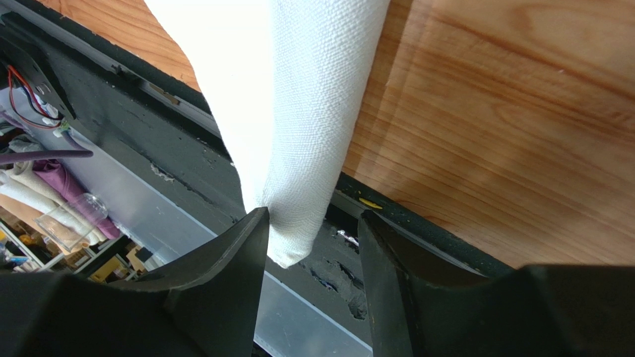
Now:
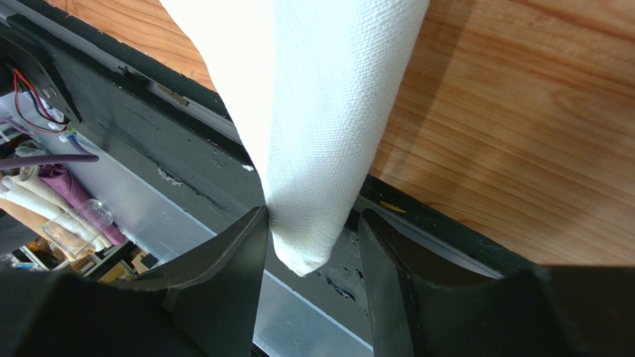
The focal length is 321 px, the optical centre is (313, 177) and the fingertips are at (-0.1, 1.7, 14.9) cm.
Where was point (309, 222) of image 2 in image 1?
[290, 218]
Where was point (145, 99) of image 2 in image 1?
[138, 98]
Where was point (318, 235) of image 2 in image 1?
[299, 230]
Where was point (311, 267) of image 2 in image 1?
[294, 259]
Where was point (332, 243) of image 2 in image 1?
[312, 237]
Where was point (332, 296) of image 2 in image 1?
[316, 288]
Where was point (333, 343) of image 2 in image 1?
[320, 333]
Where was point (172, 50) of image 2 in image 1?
[162, 54]
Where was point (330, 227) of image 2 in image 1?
[309, 222]
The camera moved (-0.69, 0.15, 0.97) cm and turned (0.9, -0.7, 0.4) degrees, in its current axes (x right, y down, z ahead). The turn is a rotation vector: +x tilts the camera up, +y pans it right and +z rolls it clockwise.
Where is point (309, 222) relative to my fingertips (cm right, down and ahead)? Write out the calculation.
Match in image 1: (290, 218)
Lens distortion: small
Corrected for the turn = (290, 218) rotated by (-0.9, 0.7, -0.4) degrees = (294, 223)
Parallax in x = 294 - 309 = -15 px
Pixels from centre = 294 - 313 = -19 px
Depth = (focal length * move right - pixels from centre * move ahead) / parallax = (321 * (-0.69) - (-19) * 0.97) / (-15) = (-221.49 - (-18.43)) / (-15) = -203.06 / (-15) = 13.5 cm
Right of the camera = (x - centre x) * depth / focal length = (309 - 313) * 13.5 / 321 = -0.2 cm
Down from the camera = (y - centre y) * depth / focal length = (222 - 177) * 13.5 / 321 = 1.9 cm
From the fingertips = (right, down, depth) - fingertips = (-0.2, 1.9, 13.5) - (-0.1, 1.7, 14.9) = (-0.1, 0.2, -1.4) cm
Between the fingers? yes
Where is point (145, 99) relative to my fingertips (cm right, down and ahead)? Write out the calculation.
Match in image 1: (138, 98)
Lens distortion: small
Corrected for the turn = (138, 98) rotated by (-0.9, 0.7, -0.4) degrees = (143, 105)
Parallax in y = 105 - 99 = 6 px, too small to triangulate
Depth by eye ≈ 20.4 cm
Right of the camera = (x - centre x) * depth / focal length = (145 - 313) * 20.4 / 321 = -10.7 cm
Down from the camera = (y - centre y) * depth / focal length = (99 - 177) * 20.4 / 321 = -5.0 cm
From the fingertips = (right, down, depth) - fingertips = (-10.7, -5.0, 20.4) - (-0.1, 1.7, 14.9) = (-10.6, -6.7, 5.5) cm
Between the fingers? no
